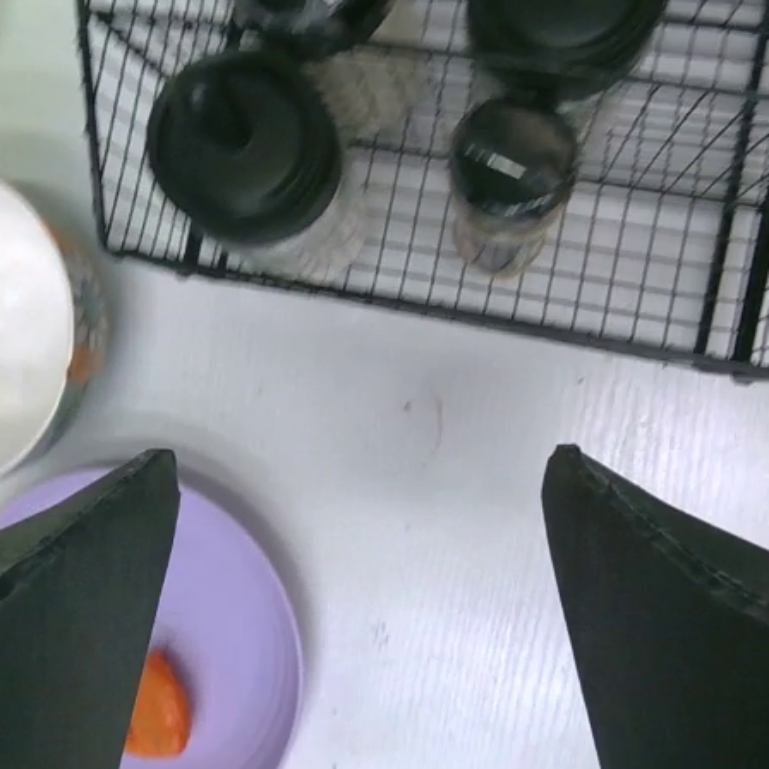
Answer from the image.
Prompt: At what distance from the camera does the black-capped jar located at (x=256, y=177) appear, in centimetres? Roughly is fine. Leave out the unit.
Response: 23

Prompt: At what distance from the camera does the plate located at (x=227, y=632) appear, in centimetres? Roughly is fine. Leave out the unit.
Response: 39

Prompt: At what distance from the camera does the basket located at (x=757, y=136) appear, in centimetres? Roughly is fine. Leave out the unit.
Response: 34

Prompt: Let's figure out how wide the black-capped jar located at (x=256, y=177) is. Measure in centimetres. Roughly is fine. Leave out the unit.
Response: 6

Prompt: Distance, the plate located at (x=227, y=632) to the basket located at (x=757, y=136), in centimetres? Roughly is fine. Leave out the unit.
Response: 36

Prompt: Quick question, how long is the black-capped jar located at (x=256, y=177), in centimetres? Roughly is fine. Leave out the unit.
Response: 8

